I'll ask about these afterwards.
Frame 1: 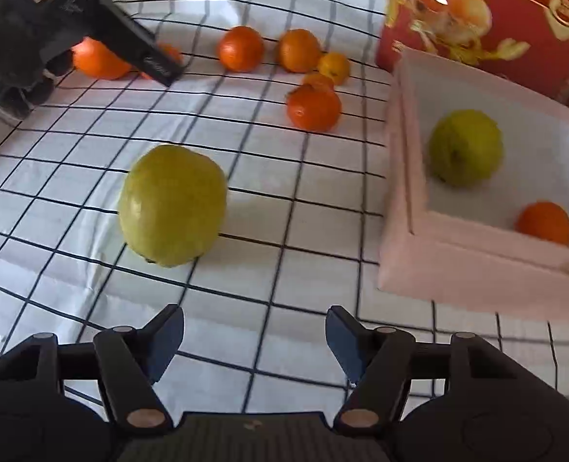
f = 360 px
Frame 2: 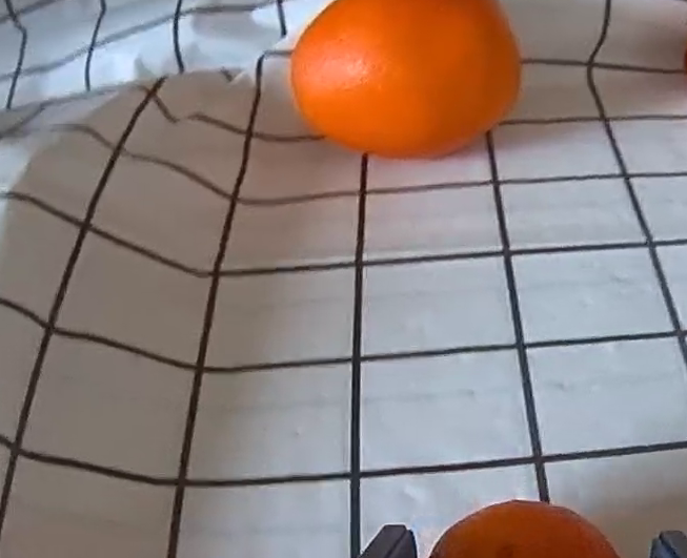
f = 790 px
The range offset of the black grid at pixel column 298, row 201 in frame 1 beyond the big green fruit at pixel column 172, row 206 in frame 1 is 7.6 centimetres.
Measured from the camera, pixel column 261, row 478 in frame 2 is 20.5 centimetres away.
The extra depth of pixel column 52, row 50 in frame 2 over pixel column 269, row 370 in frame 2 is 13.0 centimetres.
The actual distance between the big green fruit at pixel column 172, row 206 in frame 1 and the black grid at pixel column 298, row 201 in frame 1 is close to 9.9 centimetres.
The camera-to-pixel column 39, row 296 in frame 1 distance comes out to 18.2 centimetres.
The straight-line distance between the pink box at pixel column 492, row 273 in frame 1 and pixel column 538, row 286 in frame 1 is 3.6 centimetres.
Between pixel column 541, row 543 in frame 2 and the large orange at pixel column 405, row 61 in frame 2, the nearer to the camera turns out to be pixel column 541, row 543 in frame 2.
